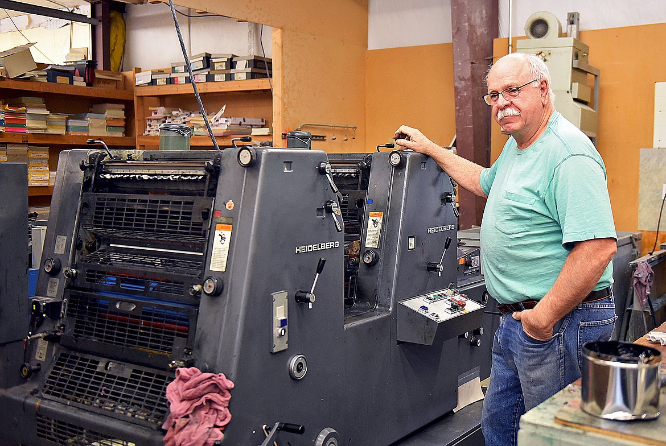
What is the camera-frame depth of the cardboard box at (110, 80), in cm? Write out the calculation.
Edge pixels: (94, 78), (124, 81)
True span parallel to the image plane ≈ 31.1 cm
Span in pixels = sqrt((124 - 94)^2 + (81 - 78)^2) = 30 px
Focal length ≈ 660 px
Distance = focal length * true span / span in pixels = 660 * 31.1 / 30 = 684.2 cm
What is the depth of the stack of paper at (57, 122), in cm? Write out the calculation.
Edge pixels: (45, 119), (67, 119)
True span parallel to the image plane ≈ 20.0 cm
Span in pixels = 67 - 45 = 22 px
Distance = focal length * true span / span in pixels = 660 * 20.0 / 22 = 600.0 cm
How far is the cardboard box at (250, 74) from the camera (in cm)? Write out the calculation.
Edge pixels: (230, 75), (270, 72)
True span parallel to the image plane ≈ 34.0 cm
Span in pixels = sqrt((270 - 230)^2 + (75 - 72)^2) = 40 px
Distance = focal length * true span / span in pixels = 660 * 34.0 / 40 = 561.0 cm
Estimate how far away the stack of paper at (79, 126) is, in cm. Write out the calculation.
Edge pixels: (66, 125), (88, 125)
True span parallel to the image plane ≈ 22.0 cm
Span in pixels = 88 - 66 = 22 px
Distance = focal length * true span / span in pixels = 660 * 22.0 / 22 = 660.0 cm
